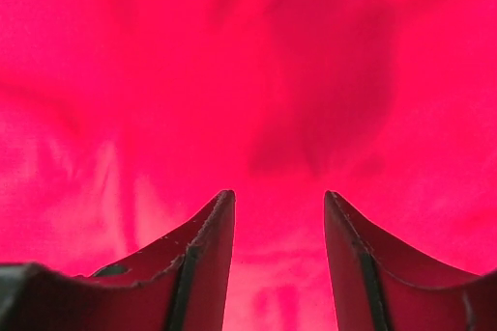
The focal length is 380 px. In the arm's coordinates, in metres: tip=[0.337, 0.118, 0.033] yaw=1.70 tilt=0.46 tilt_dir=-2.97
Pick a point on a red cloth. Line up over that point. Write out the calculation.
Red cloth: pixel (391, 61)
Spot straight below the gripper: (279, 174)
Gap right in the picture ~ 0.045 m
Gap up in the picture ~ 0.050 m
Picture right, in the arm's axes = (cos(yaw), sin(yaw)) = (cos(1.70), sin(1.70)) = (-0.129, 0.992)
Picture up, in the arm's axes = (-sin(yaw), cos(yaw)) = (-0.992, -0.129)
Move = gap right * picture right + gap up * picture up = 0.045 * (-0.129, 0.992) + 0.050 * (-0.992, -0.129) = (-0.055, 0.038) m
Target = tip + move = (0.337, 0.118) + (-0.055, 0.038) = (0.282, 0.156) m
Distance to move = sqrt((-0.055)**2 + 0.038**2) = 0.067 m
Lined up to begin with (within 0.02 m)? 0.067 >= 0.02, so no
